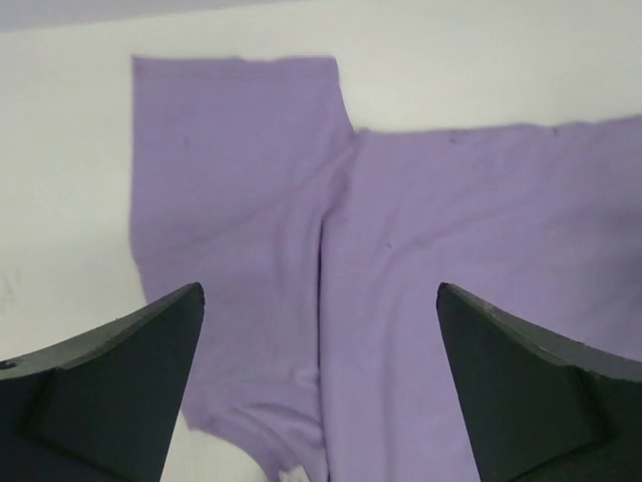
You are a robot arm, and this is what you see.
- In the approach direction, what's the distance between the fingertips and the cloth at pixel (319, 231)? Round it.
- about 16 centimeters
